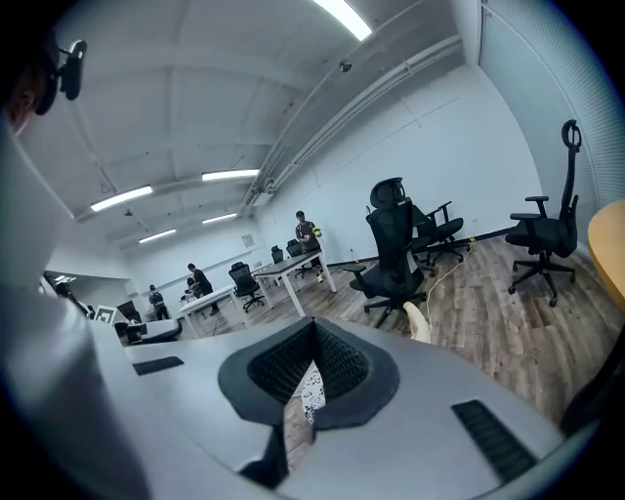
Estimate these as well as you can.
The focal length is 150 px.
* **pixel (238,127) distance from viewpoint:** 255.3 cm
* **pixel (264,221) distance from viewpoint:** 630.1 cm
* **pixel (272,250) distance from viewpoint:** 493.1 cm
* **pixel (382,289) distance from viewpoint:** 102.8 cm
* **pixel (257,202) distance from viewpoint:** 514.9 cm
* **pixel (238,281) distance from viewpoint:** 327.5 cm
